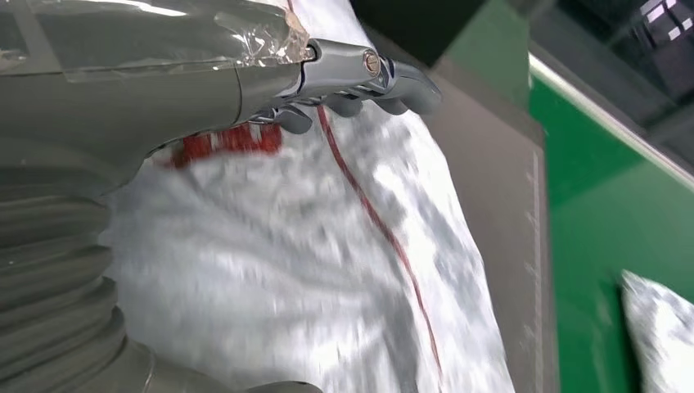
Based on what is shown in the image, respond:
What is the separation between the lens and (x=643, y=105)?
247.5 centimetres
